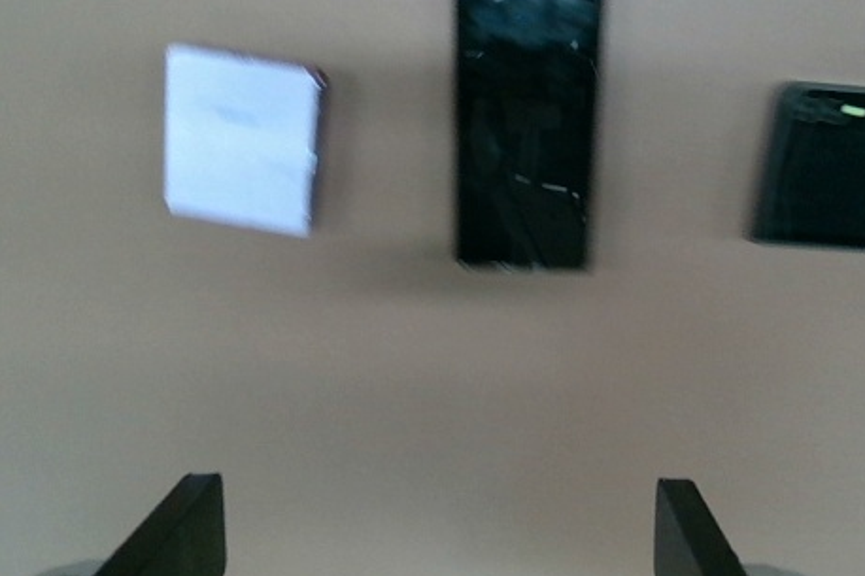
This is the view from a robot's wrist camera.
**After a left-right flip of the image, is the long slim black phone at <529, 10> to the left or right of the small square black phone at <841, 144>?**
right

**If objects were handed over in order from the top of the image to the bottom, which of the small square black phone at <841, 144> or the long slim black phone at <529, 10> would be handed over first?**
the long slim black phone

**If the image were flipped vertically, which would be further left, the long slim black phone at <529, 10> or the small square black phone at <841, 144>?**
the long slim black phone

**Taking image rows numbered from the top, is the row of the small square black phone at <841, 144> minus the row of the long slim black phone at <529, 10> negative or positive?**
positive

